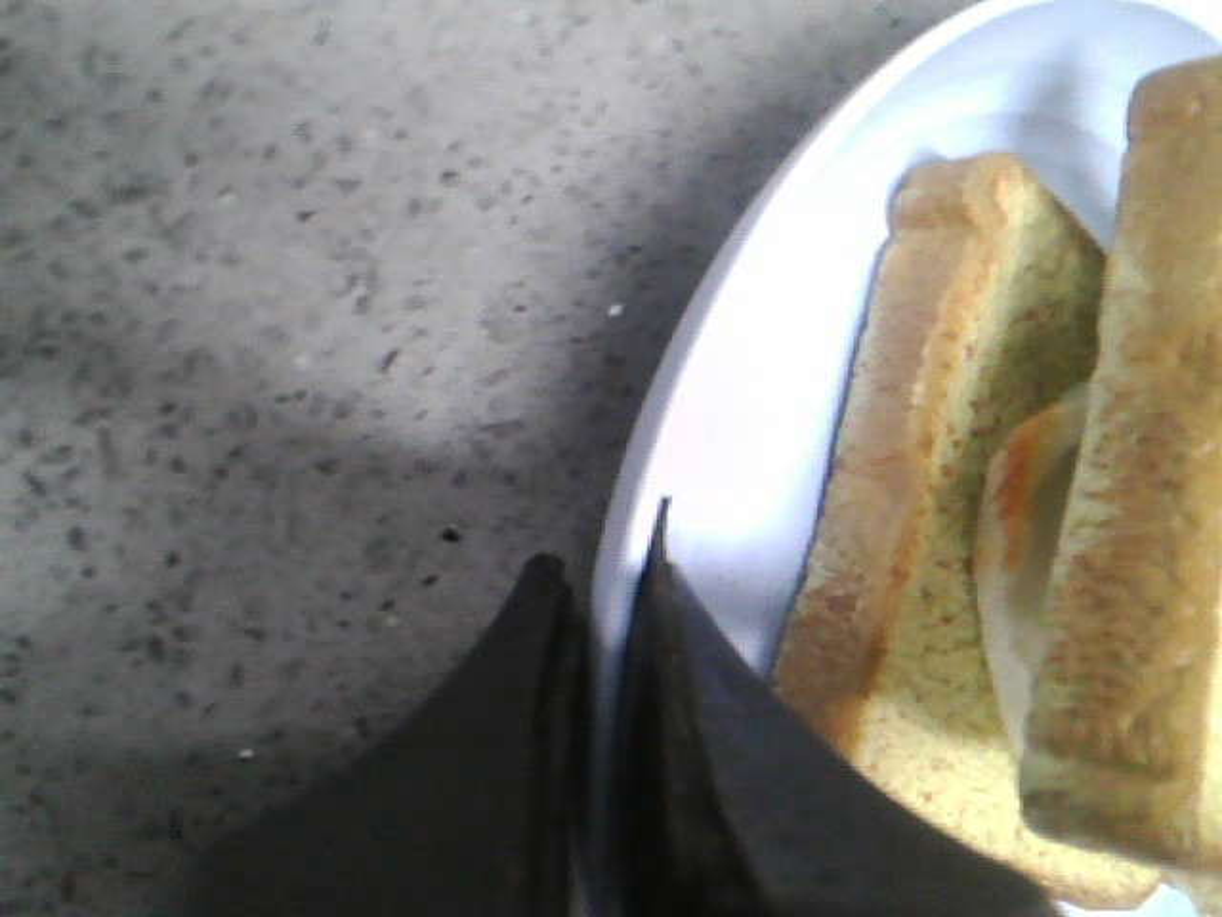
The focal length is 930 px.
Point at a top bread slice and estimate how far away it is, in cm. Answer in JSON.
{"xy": [1121, 763], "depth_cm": 11.1}
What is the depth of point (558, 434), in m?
0.145
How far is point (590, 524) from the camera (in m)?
0.148
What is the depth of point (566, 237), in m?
0.145
